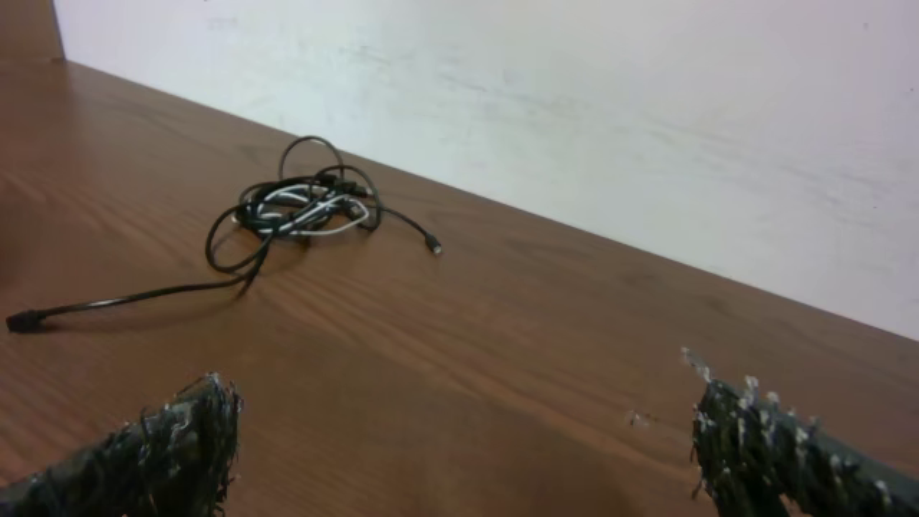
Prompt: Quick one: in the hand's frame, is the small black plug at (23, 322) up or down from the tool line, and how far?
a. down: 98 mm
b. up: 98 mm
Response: a

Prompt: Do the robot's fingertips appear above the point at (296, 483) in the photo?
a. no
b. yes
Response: b

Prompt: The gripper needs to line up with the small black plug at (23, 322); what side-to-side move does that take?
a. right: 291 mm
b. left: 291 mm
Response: b

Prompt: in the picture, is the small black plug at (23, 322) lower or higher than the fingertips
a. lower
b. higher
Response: b

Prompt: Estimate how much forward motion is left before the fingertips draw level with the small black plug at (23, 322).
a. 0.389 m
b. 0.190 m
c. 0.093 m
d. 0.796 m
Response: b

